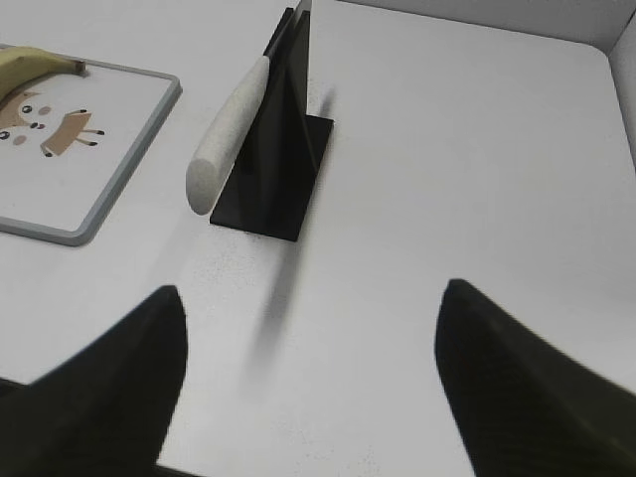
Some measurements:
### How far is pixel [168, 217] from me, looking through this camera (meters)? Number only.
0.43

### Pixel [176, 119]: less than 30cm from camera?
no

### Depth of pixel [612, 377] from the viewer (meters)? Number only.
0.36

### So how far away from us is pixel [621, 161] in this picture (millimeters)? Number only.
504

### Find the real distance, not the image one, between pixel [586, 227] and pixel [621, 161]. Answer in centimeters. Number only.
11

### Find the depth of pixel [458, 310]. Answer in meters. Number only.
0.11

